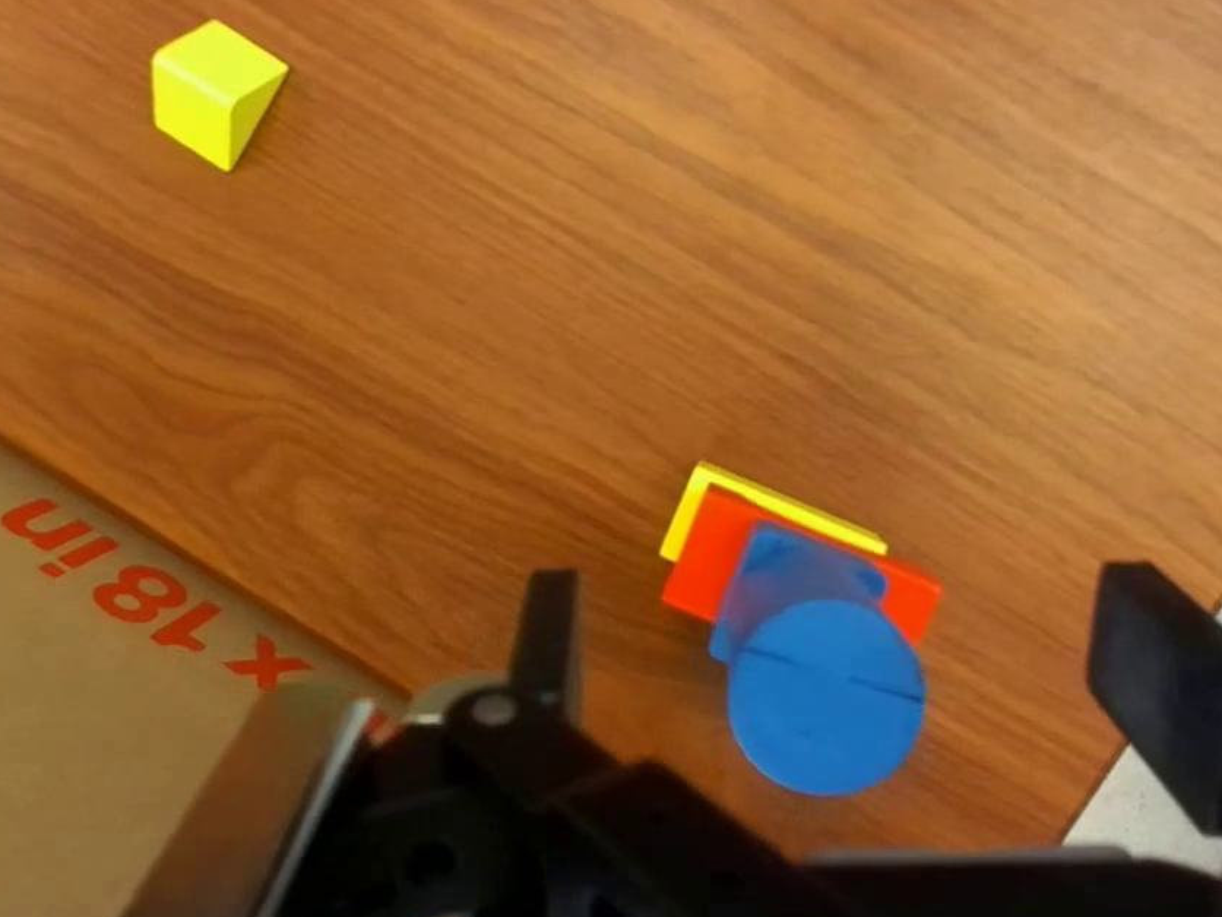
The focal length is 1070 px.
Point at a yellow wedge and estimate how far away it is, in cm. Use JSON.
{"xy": [214, 91], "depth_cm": 32.3}
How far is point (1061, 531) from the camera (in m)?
0.33
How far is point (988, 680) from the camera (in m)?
0.34
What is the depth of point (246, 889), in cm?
8.8
